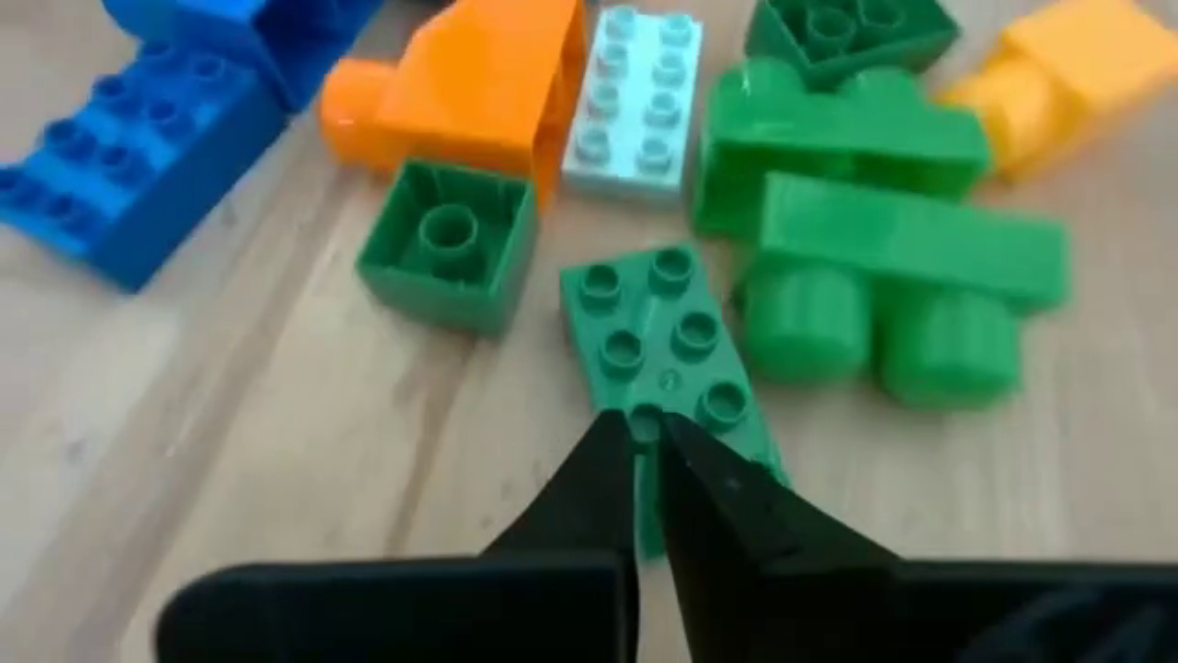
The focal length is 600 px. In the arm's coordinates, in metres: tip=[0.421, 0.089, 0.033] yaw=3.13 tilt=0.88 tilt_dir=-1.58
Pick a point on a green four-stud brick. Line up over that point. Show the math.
Green four-stud brick: pixel (667, 350)
Spot straight below the gripper: (640, 478)
Gap right in the picture ≈ 0.005 m
Gap up in the picture ≈ 0.022 m
Picture right, in the arm's axes = (cos(yaw), sin(yaw)) = (cos(3.13), sin(3.13)) = (-1.000, 0.012)
Picture up, in the arm's axes = (-sin(yaw), cos(yaw)) = (-0.012, -1.000)
Move = gap right × picture right + gap up × picture up = 0.005 × (-1.000, 0.012) + 0.022 × (-0.012, -1.000) = (-0.005, -0.022) m
Target = tip + move = (0.421, 0.089) + (-0.005, -0.022) = (0.416, 0.067) m
Distance to move = √((-0.005)² + (-0.022)²) = 0.023 m
Lined up already (within 0.02 m)? 0.023 ≥ 0.02, so no
